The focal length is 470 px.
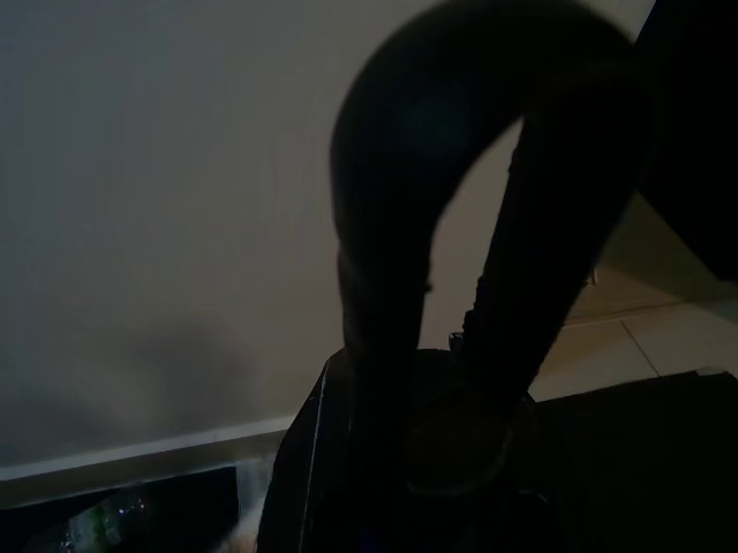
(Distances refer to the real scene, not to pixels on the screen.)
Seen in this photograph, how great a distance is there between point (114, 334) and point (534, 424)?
1.549 ft

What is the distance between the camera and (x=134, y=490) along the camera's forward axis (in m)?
0.66

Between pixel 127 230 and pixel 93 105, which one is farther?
pixel 127 230

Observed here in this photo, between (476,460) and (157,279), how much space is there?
40.5 centimetres

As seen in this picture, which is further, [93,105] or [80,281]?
[80,281]

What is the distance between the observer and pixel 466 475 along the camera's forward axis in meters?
0.07

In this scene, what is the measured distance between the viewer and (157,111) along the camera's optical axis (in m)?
0.31

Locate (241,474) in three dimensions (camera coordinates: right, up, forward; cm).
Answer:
(-19.4, -30.8, 70.4)

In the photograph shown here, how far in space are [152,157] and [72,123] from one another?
52mm

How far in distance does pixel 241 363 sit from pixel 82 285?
0.19 m

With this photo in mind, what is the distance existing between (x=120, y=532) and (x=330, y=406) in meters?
0.72

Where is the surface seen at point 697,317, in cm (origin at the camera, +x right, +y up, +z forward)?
(66.2, -9.5, 94.1)

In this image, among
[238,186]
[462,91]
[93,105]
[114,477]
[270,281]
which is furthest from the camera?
[114,477]

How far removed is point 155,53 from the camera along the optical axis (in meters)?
0.29

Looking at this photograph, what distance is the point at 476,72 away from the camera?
0.05 metres

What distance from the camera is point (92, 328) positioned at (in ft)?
1.45

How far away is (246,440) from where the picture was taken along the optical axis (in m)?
0.66

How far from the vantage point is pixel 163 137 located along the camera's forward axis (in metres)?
0.33

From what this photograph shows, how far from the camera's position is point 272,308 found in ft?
1.55

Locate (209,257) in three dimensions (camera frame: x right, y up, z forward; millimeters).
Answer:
(-141, 12, 411)

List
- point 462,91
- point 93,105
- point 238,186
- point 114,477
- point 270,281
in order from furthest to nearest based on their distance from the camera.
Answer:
point 114,477, point 270,281, point 238,186, point 93,105, point 462,91

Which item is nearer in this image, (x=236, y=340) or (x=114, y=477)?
(x=236, y=340)

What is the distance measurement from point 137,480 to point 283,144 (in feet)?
1.89
